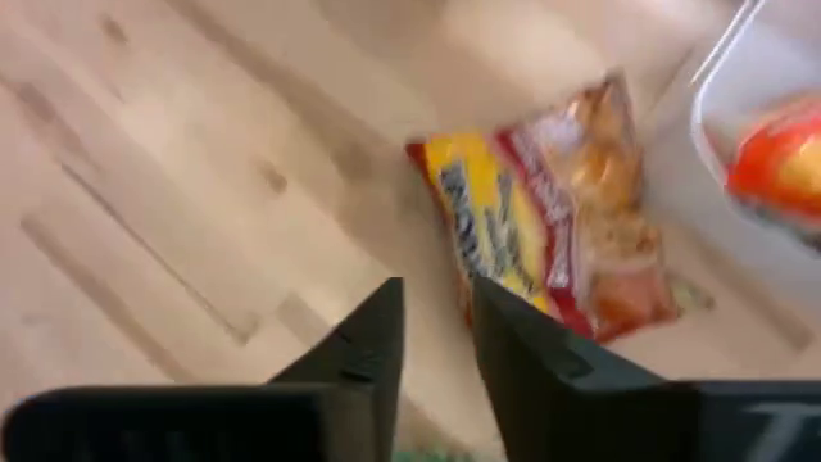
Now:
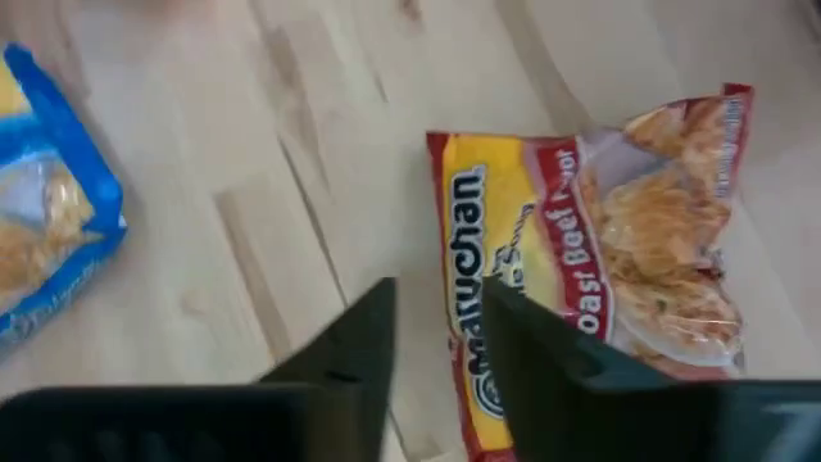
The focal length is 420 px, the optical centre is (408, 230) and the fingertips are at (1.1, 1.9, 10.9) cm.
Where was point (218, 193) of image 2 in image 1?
[23, 217]
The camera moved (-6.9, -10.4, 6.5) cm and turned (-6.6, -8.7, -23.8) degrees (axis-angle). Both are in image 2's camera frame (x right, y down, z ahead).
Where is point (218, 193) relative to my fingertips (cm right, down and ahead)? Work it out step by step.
Same point in image 1: (23, 217)
Lens distortion: small
Without the rotation = (23, 217) rotated by (6.6, 8.7, 23.8) degrees = (159, 44)
Parallax in y = 44 − 193 = -149 px
Pixels from centre = 44 − 230 = -186 px
Depth = (focal length × move down − pixels from centre × move ahead) / parallax = (420 × (-10.4) − (-186) × 6.5) / (-149) = (-4368 − (-1209)) / (-149) = -3159 / (-149) = 21.2 cm
Right of the camera = (x − centre x) × depth / focal length = (218 − 408) × 21.2 / 420 = -9.6 cm
Down from the camera = (y − centre y) × depth / focal length = (193 − 230) × 21.2 / 420 = -1.9 cm
Offset = (right, down, depth) − fingertips = (-9.6, -1.9, 21.2) − (1.1, 1.9, 10.9) = (-10.7, -3.8, 10.3) cm
Between the fingers? no
